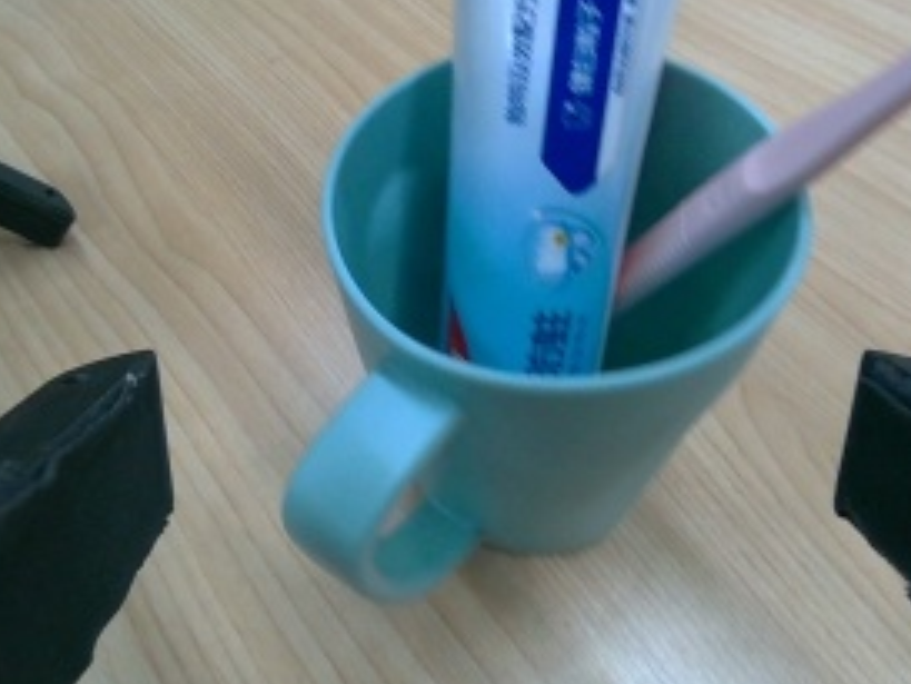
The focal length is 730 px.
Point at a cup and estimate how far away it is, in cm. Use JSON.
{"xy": [468, 458], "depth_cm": 14.0}
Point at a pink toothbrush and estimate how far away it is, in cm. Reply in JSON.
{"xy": [755, 181], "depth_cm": 12.4}
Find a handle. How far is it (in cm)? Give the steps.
Pixel: (385, 438)
Opposite edges: (332, 573), (459, 414)
Apparent span = √((459 − 332)² + (573 − 414)²) = 203 px
Actual span ≈ 3.4 cm
Depth = focal length × actual span / apparent span = 730 × 3.4 / 203 = 12.2 cm
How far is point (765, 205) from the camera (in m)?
0.126
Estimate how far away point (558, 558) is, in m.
0.193
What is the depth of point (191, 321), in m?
0.245
